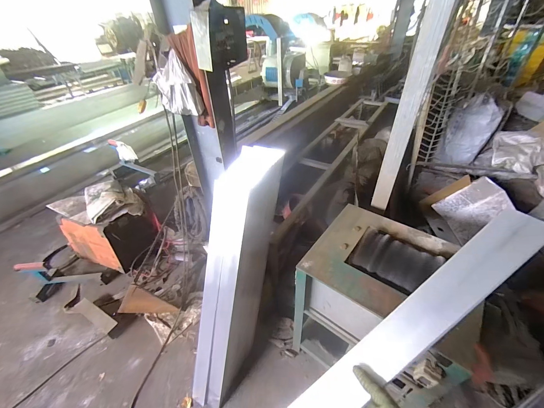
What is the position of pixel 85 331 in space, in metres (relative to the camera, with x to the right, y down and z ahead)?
(-1.111, 0.761, 1.418)

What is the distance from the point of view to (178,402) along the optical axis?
1184 mm

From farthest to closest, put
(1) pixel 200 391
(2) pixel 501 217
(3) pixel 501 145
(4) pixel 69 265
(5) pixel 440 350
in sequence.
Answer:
(3) pixel 501 145 > (4) pixel 69 265 > (1) pixel 200 391 > (5) pixel 440 350 > (2) pixel 501 217

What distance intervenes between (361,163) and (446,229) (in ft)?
2.786

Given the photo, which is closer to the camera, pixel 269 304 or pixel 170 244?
pixel 269 304

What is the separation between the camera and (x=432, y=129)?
5.384 ft

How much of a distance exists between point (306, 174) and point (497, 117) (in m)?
1.538

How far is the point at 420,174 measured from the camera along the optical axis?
2.013 metres

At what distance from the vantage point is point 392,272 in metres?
0.900

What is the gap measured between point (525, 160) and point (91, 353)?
3.089 m

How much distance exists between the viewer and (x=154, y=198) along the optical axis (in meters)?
1.813

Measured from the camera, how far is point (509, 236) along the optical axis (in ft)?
1.486

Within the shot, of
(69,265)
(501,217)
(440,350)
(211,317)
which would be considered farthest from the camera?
(69,265)

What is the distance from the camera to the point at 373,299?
2.664ft

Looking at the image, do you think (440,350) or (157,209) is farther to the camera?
(157,209)

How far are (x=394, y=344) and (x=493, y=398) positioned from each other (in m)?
1.240

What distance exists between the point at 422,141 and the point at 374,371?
1.784m

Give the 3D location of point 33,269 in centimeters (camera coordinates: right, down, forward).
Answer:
(-149.8, 41.3, 149.4)

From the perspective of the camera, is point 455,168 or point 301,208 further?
point 455,168

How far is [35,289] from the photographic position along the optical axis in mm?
1585

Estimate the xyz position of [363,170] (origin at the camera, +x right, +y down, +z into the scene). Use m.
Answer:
(0.819, -0.305, 2.136)

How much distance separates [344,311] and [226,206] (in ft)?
2.164

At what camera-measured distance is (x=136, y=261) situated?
5.579 feet
